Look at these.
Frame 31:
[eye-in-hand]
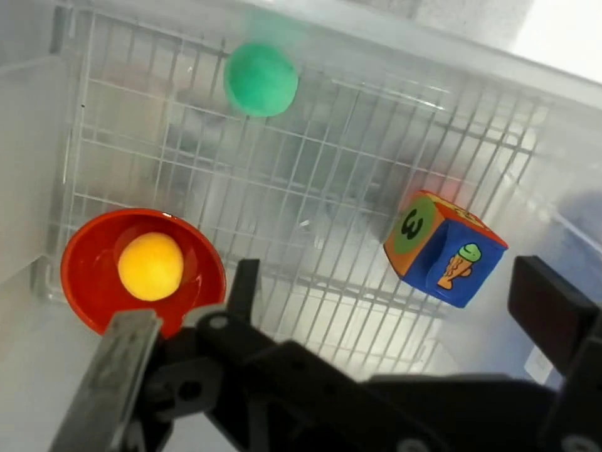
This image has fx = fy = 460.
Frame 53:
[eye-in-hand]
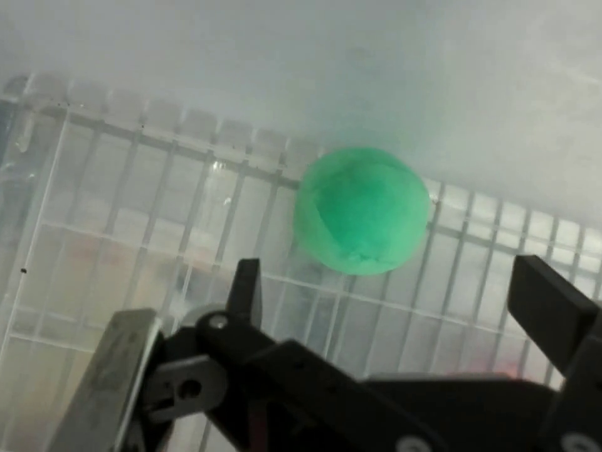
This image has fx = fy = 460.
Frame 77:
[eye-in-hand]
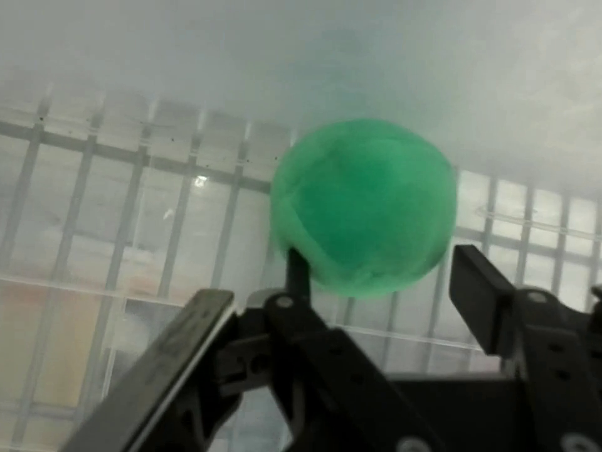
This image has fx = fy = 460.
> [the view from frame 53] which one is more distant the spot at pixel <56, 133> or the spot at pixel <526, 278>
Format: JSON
{"estimate": "spot at pixel <56, 133>"}
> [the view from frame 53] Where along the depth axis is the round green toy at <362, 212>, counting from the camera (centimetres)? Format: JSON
{"estimate_cm": 20.0}
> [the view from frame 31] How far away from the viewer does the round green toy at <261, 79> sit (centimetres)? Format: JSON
{"estimate_cm": 37.9}
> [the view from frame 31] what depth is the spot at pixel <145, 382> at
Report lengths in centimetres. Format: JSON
{"estimate_cm": 9.8}
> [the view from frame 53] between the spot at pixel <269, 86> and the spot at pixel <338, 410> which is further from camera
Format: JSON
{"estimate": "spot at pixel <269, 86>"}
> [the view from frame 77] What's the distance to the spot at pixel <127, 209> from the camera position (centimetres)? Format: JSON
{"estimate_cm": 18.8}
